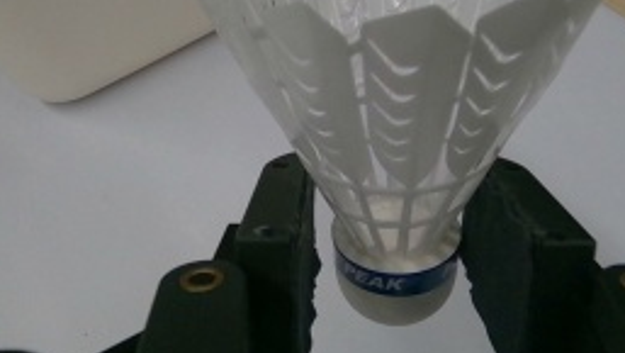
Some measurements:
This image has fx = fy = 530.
- Farther one, the point at (205, 118) or the point at (621, 186)?
= point at (205, 118)
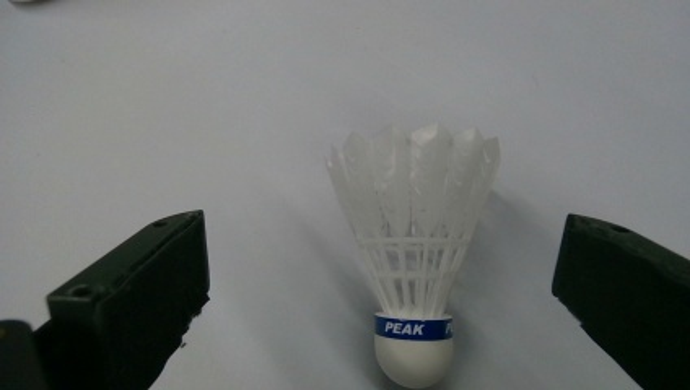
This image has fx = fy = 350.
- Farther one, the shuttlecock at pixel (410, 268) or the point at (607, 234)?
= shuttlecock at pixel (410, 268)
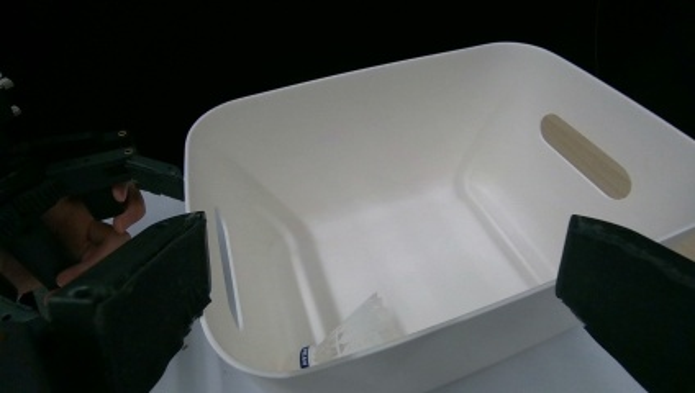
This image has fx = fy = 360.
- Farther one, the point at (194, 136) or the white shuttlecock at pixel (353, 334)?
= white shuttlecock at pixel (353, 334)
